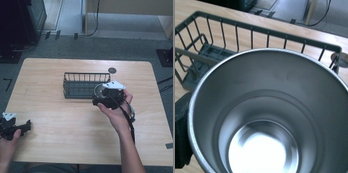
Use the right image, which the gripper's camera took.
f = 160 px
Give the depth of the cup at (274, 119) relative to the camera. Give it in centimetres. 11.8
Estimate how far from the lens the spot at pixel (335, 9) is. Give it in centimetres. 179.1
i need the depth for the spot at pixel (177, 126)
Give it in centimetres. 6.3
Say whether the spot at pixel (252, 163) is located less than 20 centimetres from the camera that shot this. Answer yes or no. Yes
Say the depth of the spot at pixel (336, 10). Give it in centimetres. 178.4
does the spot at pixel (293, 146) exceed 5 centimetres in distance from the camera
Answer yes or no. Yes
